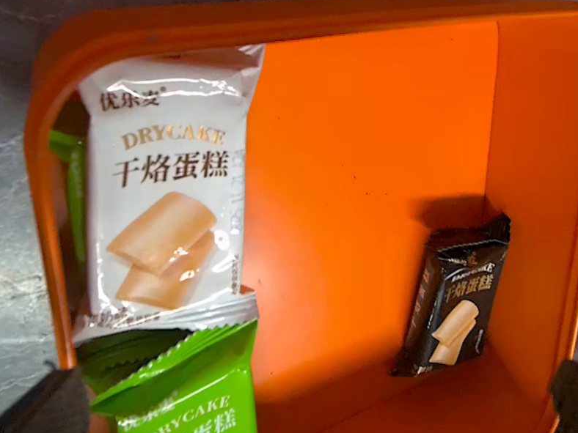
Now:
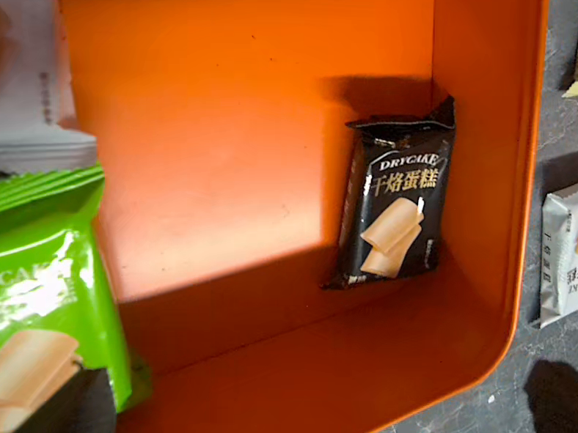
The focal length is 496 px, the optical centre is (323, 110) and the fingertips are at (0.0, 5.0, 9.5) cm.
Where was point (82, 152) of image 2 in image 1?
[249, 306]
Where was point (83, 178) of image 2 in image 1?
[246, 325]
